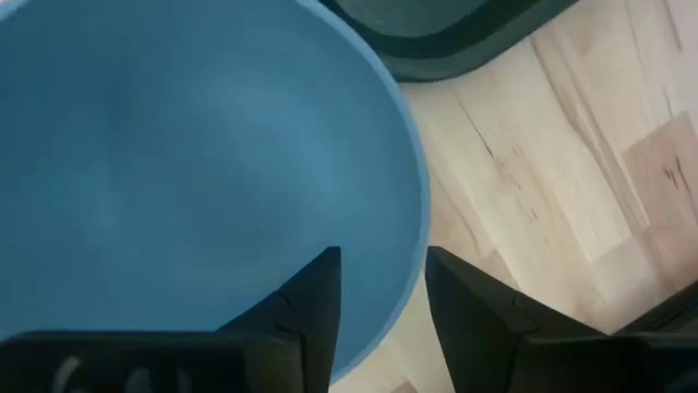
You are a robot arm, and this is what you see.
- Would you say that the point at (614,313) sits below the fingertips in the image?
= yes
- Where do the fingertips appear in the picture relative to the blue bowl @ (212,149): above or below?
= below
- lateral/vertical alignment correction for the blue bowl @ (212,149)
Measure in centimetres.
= left by 7.1, then up by 2.2
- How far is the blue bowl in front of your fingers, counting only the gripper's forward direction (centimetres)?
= 5.5
